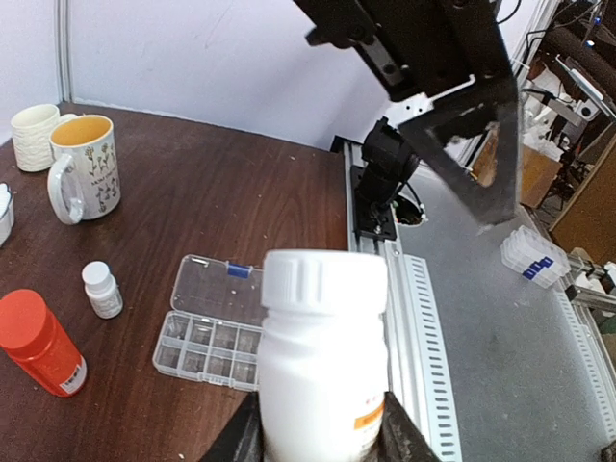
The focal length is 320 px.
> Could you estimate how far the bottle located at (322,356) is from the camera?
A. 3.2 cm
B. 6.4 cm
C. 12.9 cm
B. 6.4 cm
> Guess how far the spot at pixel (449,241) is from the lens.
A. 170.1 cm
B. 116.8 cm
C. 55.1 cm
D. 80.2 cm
C. 55.1 cm
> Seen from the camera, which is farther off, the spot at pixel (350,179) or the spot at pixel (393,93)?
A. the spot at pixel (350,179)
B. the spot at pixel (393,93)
A. the spot at pixel (350,179)
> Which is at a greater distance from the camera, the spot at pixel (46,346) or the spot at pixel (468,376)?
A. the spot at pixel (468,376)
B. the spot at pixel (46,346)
A. the spot at pixel (468,376)
